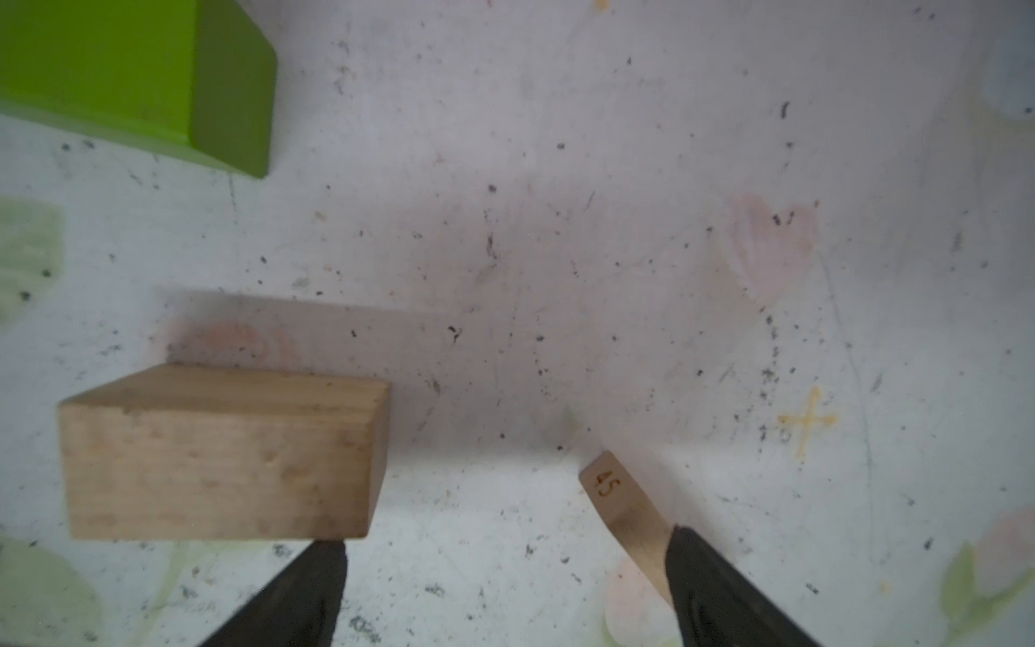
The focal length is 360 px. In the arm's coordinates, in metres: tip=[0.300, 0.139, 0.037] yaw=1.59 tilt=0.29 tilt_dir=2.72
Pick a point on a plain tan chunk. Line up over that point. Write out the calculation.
Plain tan chunk: at (225, 454)
Going straight down, the gripper lands at: (493, 481)
Offset right in the picture ≈ -0.064 m
Offset up in the picture ≈ 0.027 m
Picture right, in the arm's axes = (cos(yaw), sin(yaw)) = (cos(1.59), sin(1.59)) = (-0.019, 1.000)
Picture up, in the arm's axes = (-sin(yaw), cos(yaw)) = (-1.000, -0.019)
Move = offset right × picture right + offset up × picture up = -0.064 × (-0.019, 1.000) + 0.027 × (-1.000, -0.019) = (-0.026, -0.065) m
New position = tip + move = (0.300, 0.139) + (-0.026, -0.065) = (0.274, 0.074) m
Distance to move = √((-0.026)² + (-0.065)²) = 0.070 m
Lined up already (within 0.02 m)? 0.070 ≥ 0.02, so no
